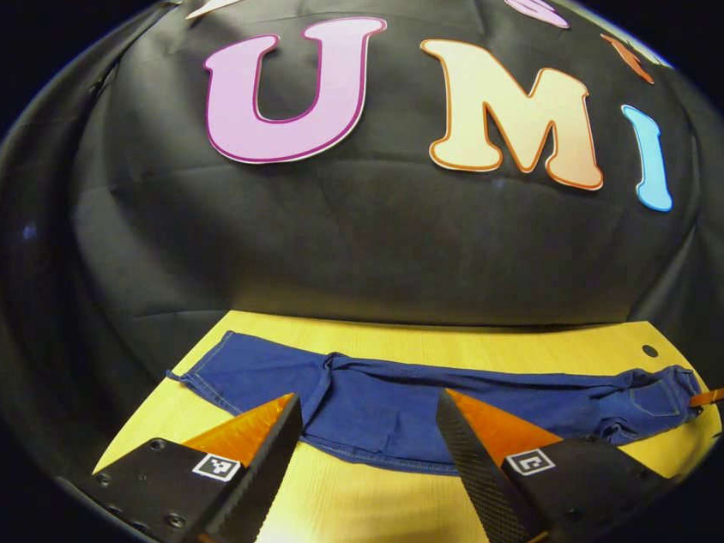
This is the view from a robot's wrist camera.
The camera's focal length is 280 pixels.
Of the blue jeans located at column 401, row 400 and the surface at column 589, row 289, the lower depth value goes to the blue jeans located at column 401, row 400.
Of the surface at column 319, row 449 and the surface at column 527, row 383, the lower depth value goes to the surface at column 319, row 449.
Of the surface at column 202, row 114 and the surface at column 453, row 474, the lower depth value goes to the surface at column 453, row 474.
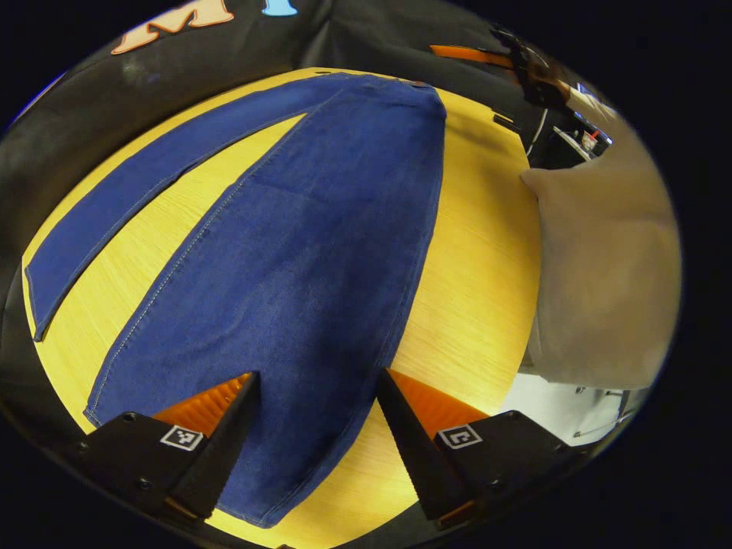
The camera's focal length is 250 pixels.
Of the surface at column 379, row 184 and the dark blue denim jeans located at column 296, row 267, the lower depth value goes to the dark blue denim jeans located at column 296, row 267.
Of the surface at column 312, row 128 and the surface at column 484, row 290, the lower depth value goes to the surface at column 484, row 290.
Of the surface at column 181, row 174 and the surface at column 436, row 356, the lower depth value goes to the surface at column 436, row 356.
